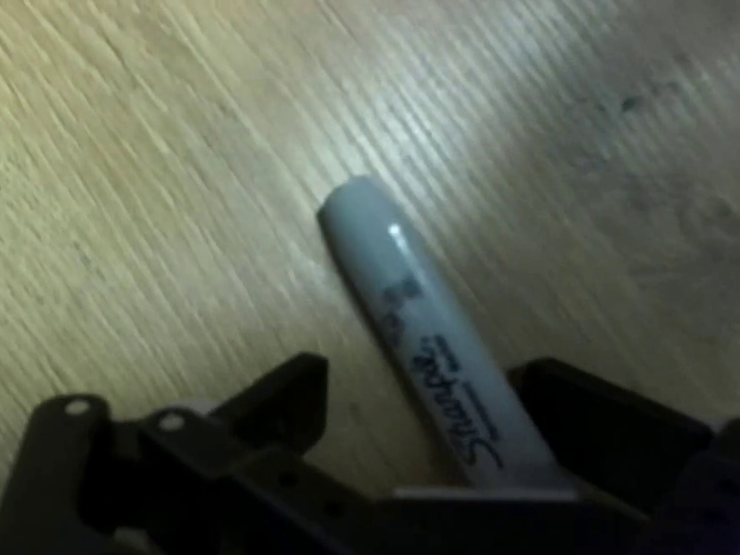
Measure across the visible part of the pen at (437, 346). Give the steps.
Actual size ≈ 2.0 cm
Endpoints: (399, 370), (473, 325)
Size in pixels = √((473 − 399)² + (370 − 325)²) = 87 px
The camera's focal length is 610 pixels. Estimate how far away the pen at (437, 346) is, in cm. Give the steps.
Distance = focal length × actual size ÷ size in pixels = 610 × 2.0 ÷ 87 = 14.0 cm
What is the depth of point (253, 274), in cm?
15.2
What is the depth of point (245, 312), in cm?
15.2
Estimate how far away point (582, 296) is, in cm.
15.1
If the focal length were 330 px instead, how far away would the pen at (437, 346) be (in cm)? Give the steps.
Distance = focal length × actual size ÷ size in pixels = 330 × 2.0 ÷ 87 = 7.6 cm
